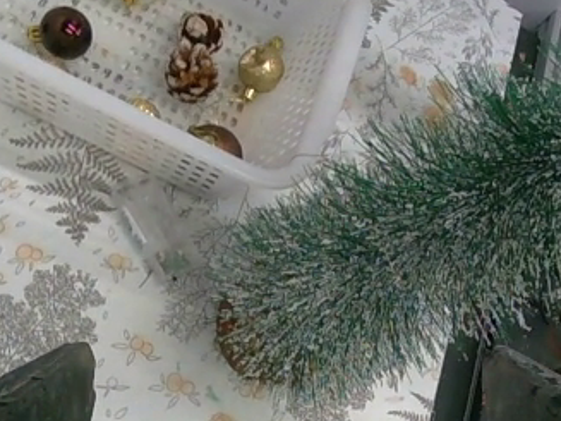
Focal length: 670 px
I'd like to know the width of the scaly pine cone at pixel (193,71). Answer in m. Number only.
0.039
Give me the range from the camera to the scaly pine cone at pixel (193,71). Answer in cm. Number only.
50.7
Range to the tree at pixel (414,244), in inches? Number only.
12.2
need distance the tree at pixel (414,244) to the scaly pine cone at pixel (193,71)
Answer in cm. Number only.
27.6
